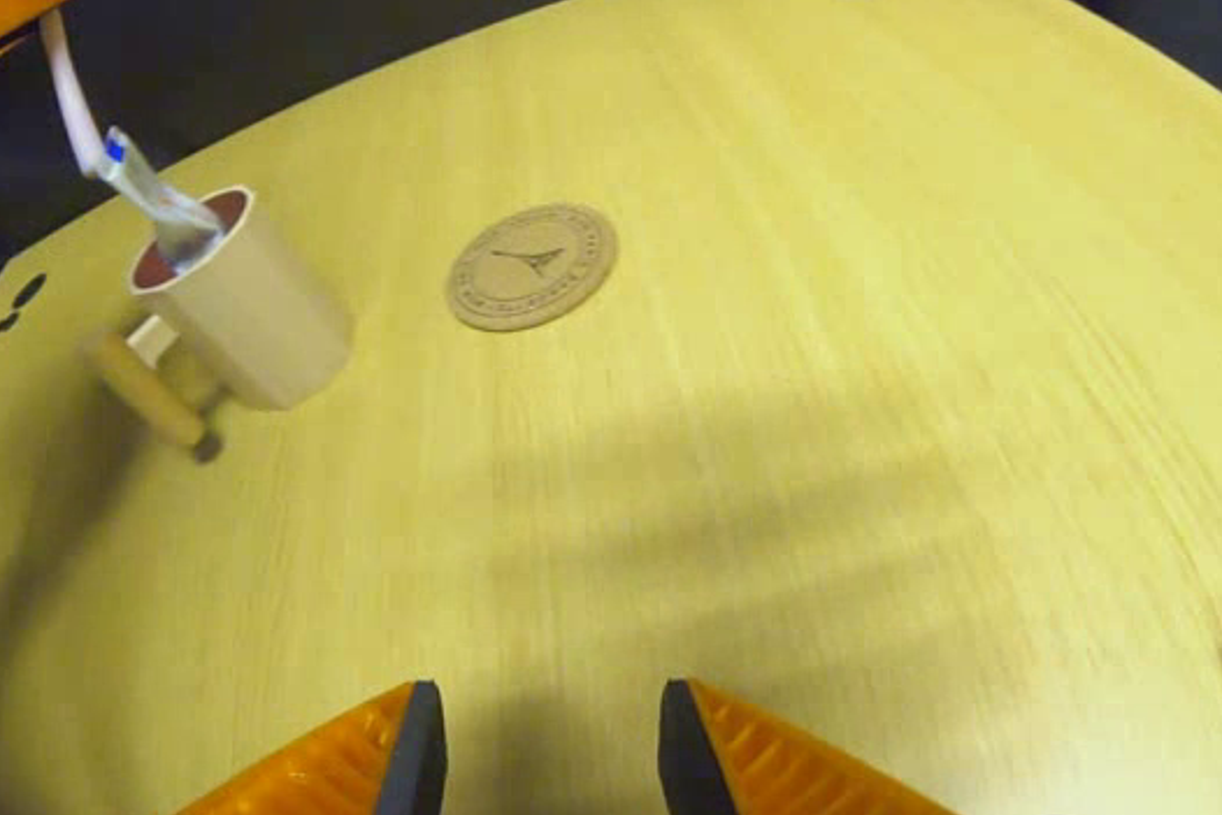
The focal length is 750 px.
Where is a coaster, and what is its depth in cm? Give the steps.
Position in the image: (535, 265)
Opposite edges: (450, 308), (610, 228)
Size in the image = √((610 − 450)² + (308 − 228)²) = 179 px
Actual size ≈ 9.2 cm
Distance = focal length × actual size / size in the image = 750 × 9.2 / 179 = 38.5 cm
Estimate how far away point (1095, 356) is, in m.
0.218
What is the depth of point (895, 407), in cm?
24.2
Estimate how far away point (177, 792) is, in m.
0.236
